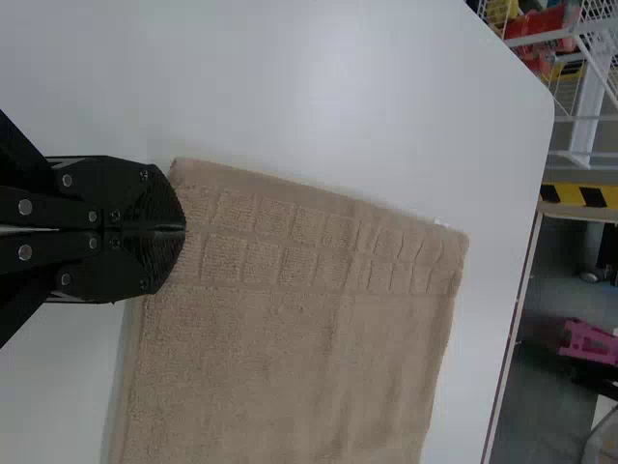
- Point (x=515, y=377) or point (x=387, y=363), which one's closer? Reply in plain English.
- Comparing point (x=387, y=363) with point (x=515, y=377), the nearer to the camera is point (x=387, y=363).
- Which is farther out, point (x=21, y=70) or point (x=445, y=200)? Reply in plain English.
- Between point (x=21, y=70) and point (x=445, y=200), the more distant from the lens is point (x=445, y=200).
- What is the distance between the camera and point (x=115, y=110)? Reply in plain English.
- From where the picture was taken, point (x=115, y=110) is about 7.1 inches away.
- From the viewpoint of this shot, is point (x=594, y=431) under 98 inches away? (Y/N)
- N
